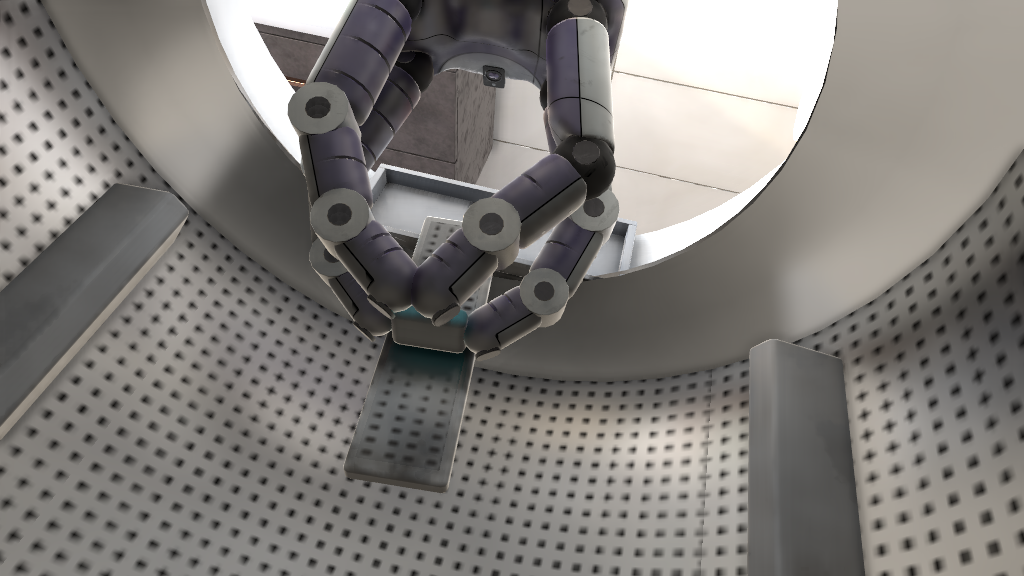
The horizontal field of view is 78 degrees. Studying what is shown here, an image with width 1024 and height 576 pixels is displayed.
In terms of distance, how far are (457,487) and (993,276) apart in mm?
312

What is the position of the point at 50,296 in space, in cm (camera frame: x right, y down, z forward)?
(-23.4, 0.4, 32.2)

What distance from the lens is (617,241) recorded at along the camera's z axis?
0.47m

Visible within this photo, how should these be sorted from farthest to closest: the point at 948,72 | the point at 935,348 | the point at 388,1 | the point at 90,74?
the point at 90,74, the point at 388,1, the point at 935,348, the point at 948,72

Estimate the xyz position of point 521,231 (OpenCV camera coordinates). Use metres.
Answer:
(0.004, -0.025, 0.277)

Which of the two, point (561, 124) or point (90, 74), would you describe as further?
point (90, 74)

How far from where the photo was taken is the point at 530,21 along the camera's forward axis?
33.1 centimetres

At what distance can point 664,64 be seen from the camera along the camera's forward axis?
1.64 m

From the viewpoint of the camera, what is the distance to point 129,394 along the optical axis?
36.9 centimetres

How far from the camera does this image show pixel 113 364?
1.202 ft

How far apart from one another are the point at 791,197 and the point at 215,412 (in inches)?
14.16

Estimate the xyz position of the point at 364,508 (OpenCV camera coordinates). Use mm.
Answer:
(-94, 140, 404)

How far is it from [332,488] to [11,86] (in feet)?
0.93

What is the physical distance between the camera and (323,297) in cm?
47.0

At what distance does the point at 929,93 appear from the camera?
27.0 centimetres

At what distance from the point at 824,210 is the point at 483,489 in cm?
26.4

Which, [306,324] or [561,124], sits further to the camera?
[306,324]

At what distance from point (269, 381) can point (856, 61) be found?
381 mm

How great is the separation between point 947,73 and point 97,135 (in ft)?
1.43

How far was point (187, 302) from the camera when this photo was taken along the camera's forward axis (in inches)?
16.11

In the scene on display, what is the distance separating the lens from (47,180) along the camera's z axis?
1.139 ft

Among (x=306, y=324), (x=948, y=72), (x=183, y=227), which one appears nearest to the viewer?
(x=948, y=72)

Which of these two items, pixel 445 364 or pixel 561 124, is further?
pixel 445 364
